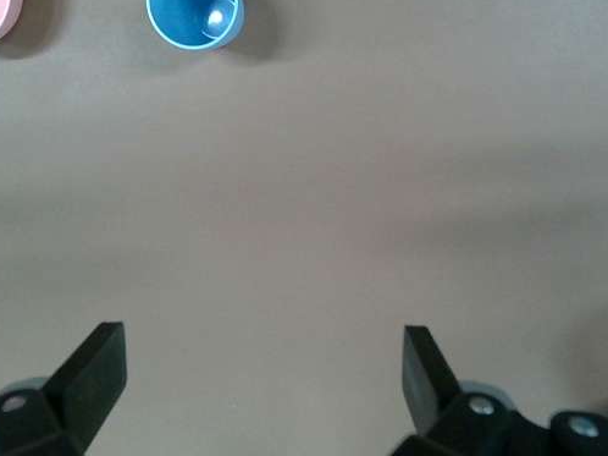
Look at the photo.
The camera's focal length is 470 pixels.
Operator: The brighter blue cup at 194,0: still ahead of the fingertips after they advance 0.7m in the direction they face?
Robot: no
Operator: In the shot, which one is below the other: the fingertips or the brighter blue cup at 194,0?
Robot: the fingertips
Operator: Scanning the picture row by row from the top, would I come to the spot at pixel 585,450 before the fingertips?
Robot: no
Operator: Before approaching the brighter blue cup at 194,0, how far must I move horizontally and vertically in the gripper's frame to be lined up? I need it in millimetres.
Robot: 92mm to the left, 188mm up
